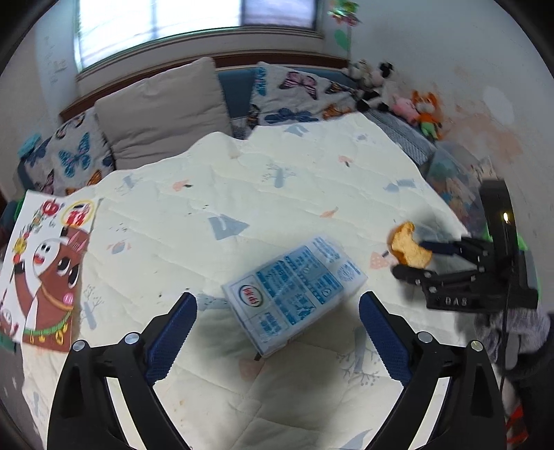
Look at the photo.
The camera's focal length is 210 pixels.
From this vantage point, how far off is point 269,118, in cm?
About 91.8cm.
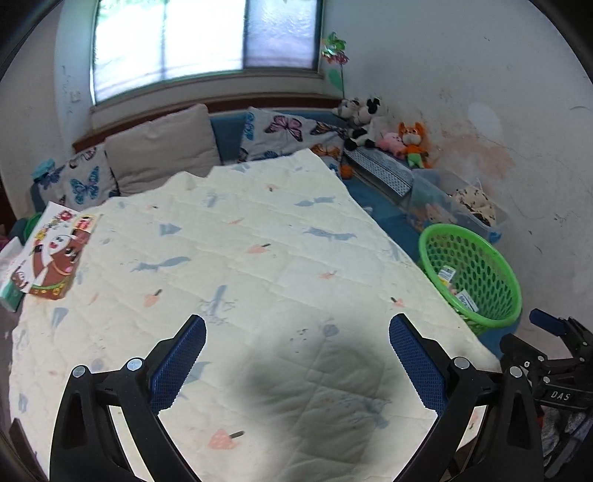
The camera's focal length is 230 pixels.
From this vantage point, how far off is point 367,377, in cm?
About 21.4cm.
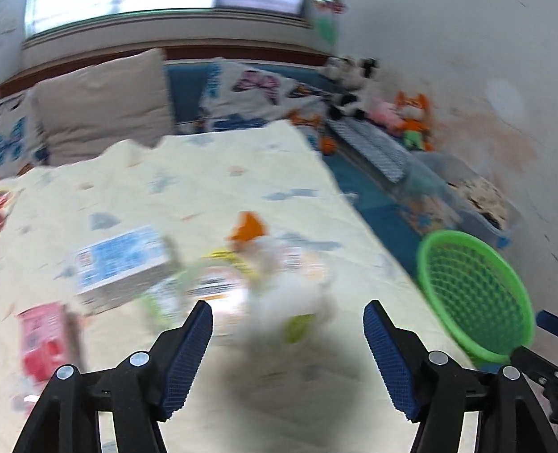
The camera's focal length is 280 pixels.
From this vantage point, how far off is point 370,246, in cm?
About 38.2cm.
